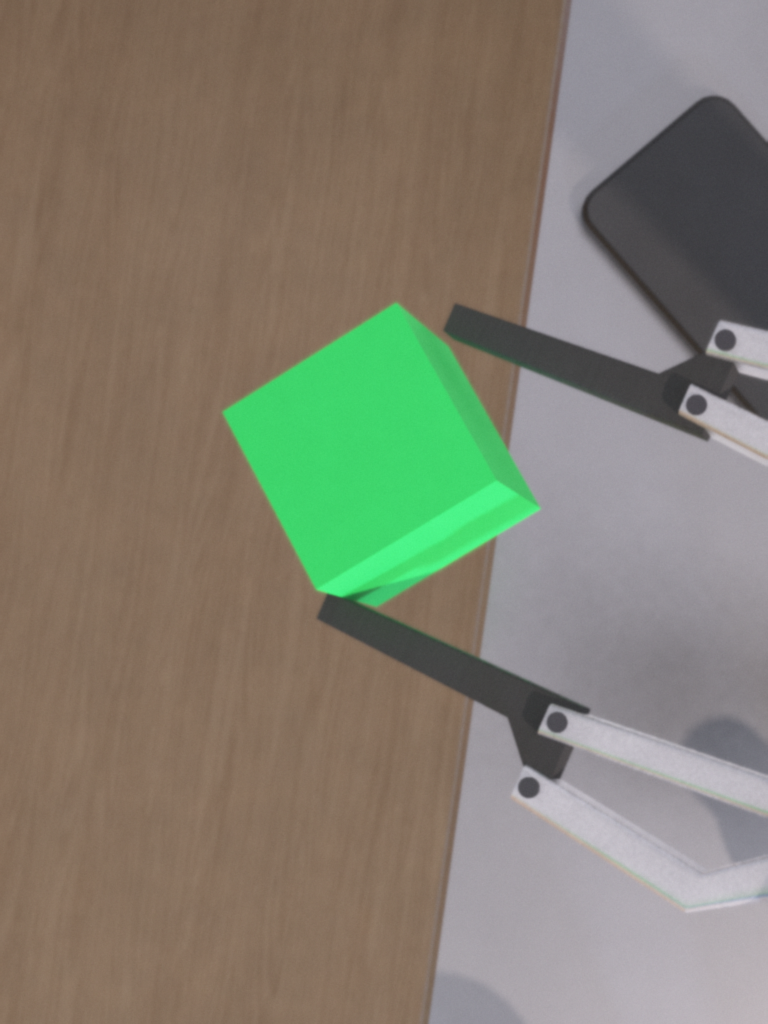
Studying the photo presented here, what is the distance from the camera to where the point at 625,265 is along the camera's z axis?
27.89 inches

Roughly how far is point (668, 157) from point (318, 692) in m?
0.680

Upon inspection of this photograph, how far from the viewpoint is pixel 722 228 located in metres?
0.709

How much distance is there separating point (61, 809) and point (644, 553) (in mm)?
711

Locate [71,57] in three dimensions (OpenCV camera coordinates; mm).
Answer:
(-217, -316, 1357)

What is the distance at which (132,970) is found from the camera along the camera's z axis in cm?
131.1

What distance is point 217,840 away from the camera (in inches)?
51.87

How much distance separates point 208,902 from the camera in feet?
4.313

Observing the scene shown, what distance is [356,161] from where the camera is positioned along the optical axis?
4.434 ft

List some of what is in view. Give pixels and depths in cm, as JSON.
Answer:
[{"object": "block", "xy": [380, 459], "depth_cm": 41.4}]

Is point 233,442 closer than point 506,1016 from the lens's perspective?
No

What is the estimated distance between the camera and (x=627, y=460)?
711 mm

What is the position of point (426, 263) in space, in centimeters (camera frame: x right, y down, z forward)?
(2.9, -17.2, 134.6)

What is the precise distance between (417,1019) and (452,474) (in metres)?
0.965

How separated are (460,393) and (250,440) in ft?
0.157

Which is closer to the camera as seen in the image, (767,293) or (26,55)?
(767,293)

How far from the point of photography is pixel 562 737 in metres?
0.410

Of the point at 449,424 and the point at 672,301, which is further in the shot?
the point at 672,301
